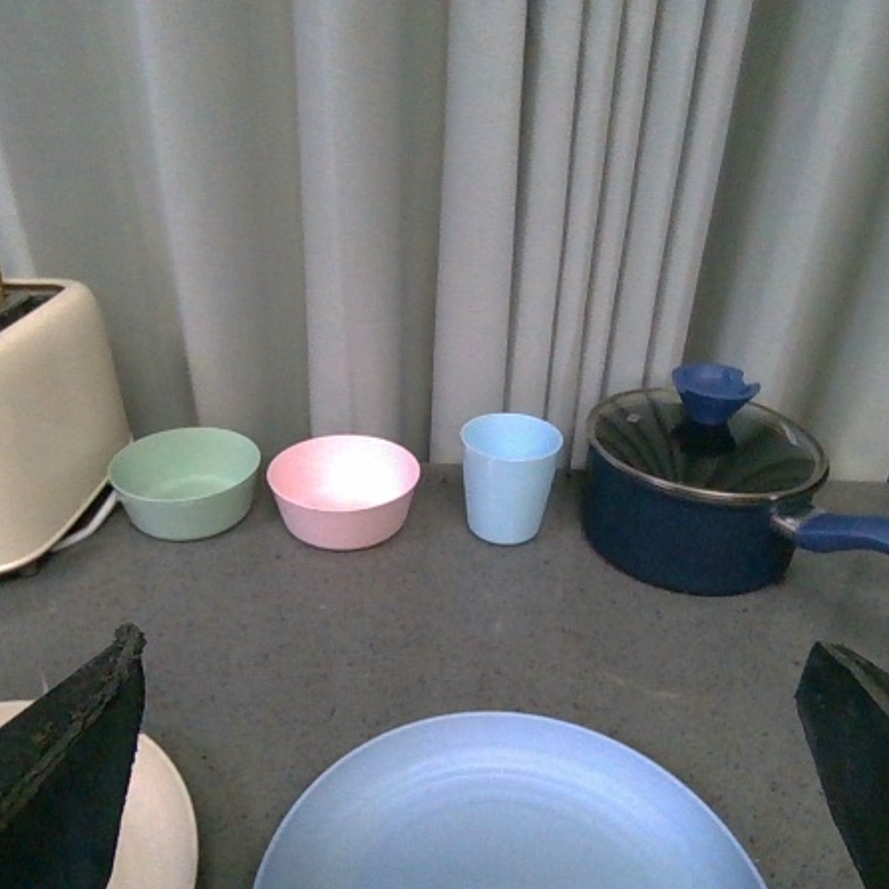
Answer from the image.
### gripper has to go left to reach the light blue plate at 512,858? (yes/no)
no

